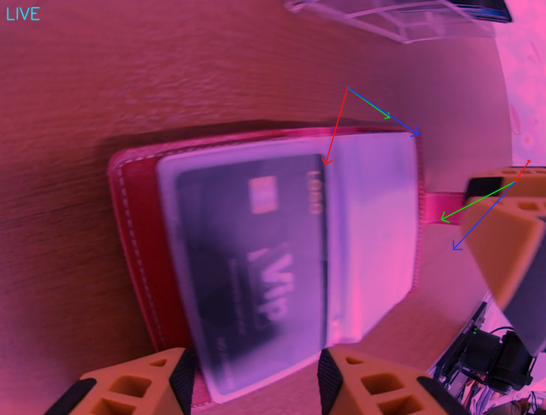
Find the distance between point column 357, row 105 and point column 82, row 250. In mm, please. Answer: About 121 millimeters.
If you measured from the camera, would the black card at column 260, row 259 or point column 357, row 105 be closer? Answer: The black card at column 260, row 259.
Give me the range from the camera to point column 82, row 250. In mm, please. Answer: About 72 millimeters.
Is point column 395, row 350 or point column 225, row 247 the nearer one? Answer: Point column 225, row 247.
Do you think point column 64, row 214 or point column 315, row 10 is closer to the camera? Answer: Point column 64, row 214.
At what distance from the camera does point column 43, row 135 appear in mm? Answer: About 60 millimeters.
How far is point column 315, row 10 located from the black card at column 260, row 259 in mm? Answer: About 104 millimeters.
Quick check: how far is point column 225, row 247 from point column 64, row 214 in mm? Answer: About 49 millimeters.
